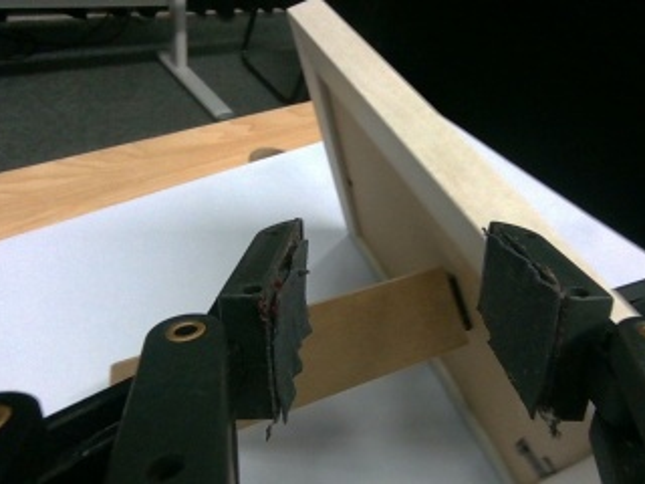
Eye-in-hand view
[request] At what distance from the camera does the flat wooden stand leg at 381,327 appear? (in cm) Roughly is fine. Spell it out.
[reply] Eighteen centimetres
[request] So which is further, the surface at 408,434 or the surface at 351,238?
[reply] The surface at 351,238
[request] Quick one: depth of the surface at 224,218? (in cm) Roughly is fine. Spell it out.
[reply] Thirty-seven centimetres
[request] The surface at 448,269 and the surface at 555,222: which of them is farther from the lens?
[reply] The surface at 555,222
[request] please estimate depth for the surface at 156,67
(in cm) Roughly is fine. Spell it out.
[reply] One hundred seventy-nine centimetres
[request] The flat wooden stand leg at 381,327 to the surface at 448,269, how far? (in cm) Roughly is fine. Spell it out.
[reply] Four centimetres
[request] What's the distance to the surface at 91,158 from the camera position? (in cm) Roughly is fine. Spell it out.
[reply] Forty-two centimetres
